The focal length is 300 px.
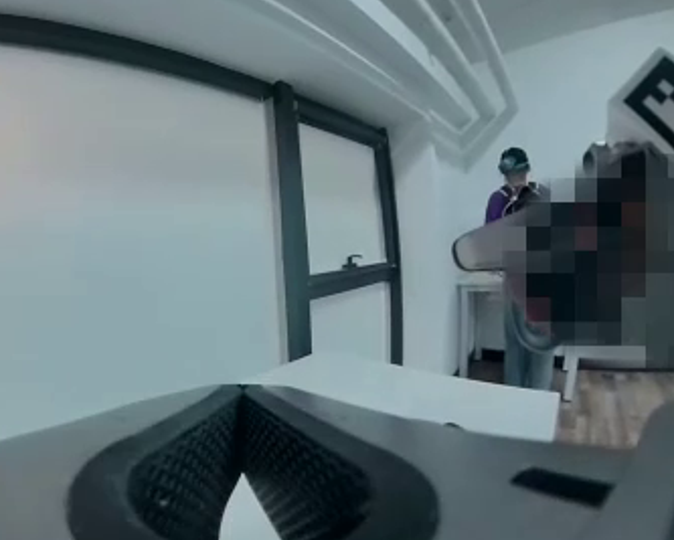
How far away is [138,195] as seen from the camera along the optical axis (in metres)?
0.760

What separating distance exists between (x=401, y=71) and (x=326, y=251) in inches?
43.22

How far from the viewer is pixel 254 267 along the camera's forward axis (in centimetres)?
114.3

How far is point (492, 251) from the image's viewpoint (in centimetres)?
19.4

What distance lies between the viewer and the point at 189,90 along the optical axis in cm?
88.5

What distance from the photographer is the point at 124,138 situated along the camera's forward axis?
27.88 inches

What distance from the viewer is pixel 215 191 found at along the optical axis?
0.994m

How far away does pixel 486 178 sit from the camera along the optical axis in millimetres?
2565

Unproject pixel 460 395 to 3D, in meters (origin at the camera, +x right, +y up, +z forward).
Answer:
(0.259, -0.254, 0.630)

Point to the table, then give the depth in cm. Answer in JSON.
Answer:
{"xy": [438, 393], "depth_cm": 65.1}

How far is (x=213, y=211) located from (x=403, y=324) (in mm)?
1464

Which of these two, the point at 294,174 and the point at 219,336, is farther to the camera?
the point at 294,174

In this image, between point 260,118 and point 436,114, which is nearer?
point 260,118

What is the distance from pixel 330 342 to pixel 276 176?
2.711 feet

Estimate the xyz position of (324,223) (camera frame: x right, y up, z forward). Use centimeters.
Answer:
(-5.4, 22.2, 147.2)

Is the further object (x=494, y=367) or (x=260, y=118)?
(x=494, y=367)

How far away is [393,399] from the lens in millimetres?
642

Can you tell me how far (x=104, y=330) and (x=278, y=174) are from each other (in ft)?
2.886
